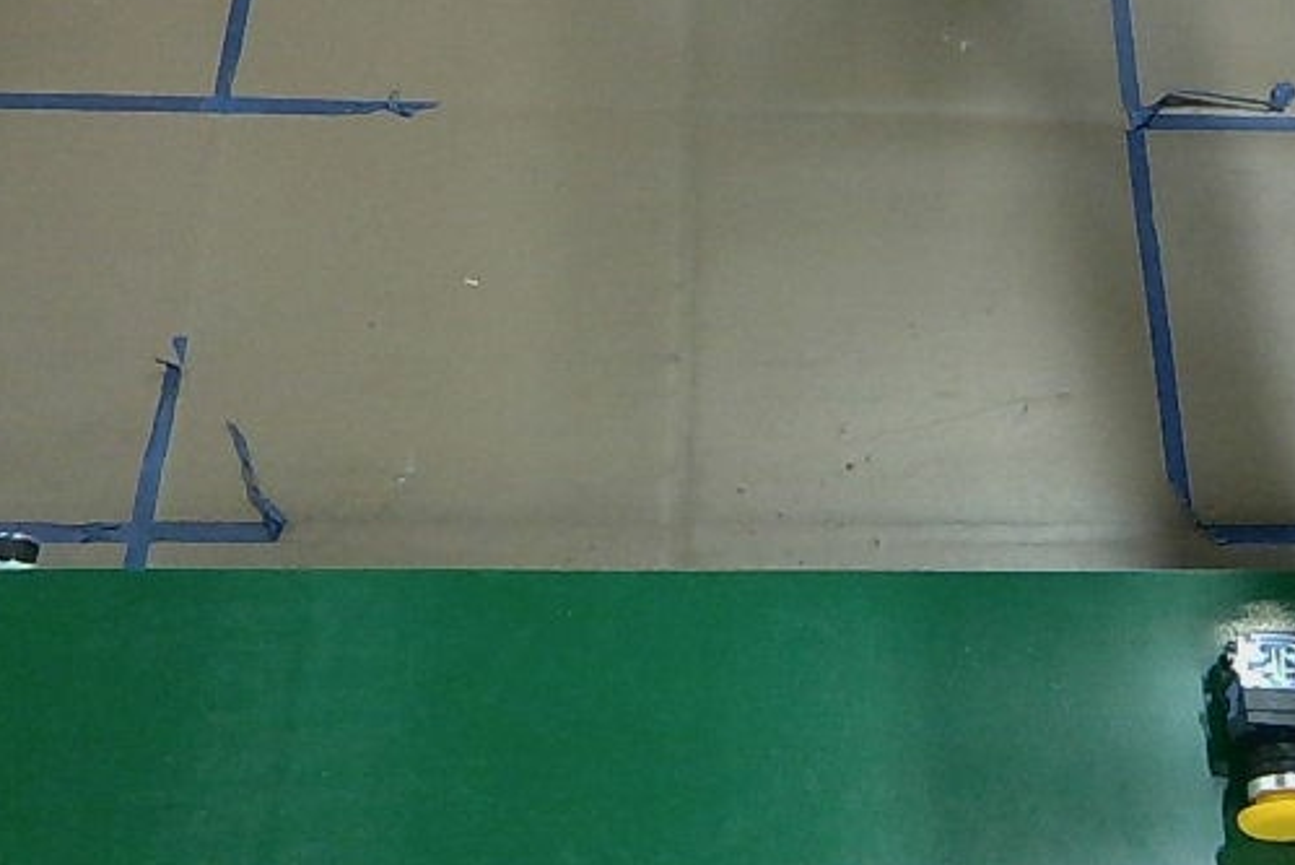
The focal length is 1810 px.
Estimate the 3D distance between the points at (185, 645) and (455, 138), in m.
0.316
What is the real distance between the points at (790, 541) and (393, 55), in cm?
35.4
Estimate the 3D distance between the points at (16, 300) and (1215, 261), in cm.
60.8
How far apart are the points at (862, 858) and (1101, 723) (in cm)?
11.4
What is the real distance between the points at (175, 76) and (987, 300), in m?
0.449
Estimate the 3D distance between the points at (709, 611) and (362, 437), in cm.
21.3
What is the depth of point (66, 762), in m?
0.720
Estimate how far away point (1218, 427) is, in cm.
89.7
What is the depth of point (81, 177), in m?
0.938
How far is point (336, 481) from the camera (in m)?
0.859
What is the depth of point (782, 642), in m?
0.762
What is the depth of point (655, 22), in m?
0.998
